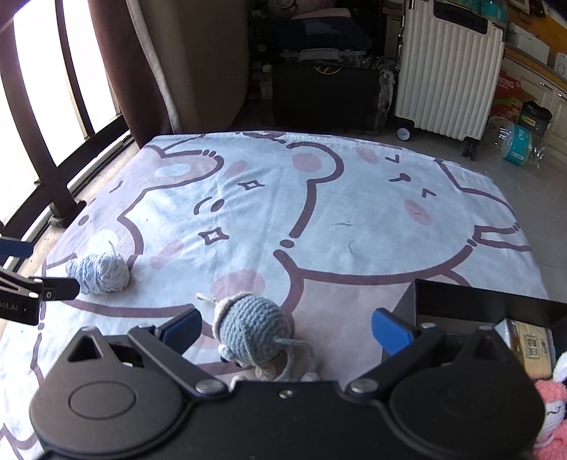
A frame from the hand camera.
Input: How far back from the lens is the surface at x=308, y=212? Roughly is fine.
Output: 31 cm
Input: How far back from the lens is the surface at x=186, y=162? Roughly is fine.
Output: 40 cm
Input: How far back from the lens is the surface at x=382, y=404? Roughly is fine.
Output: 5 cm
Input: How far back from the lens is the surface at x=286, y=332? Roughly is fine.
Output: 18 cm
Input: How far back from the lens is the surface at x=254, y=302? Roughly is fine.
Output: 18 cm
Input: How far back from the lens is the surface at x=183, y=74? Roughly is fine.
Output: 44 cm
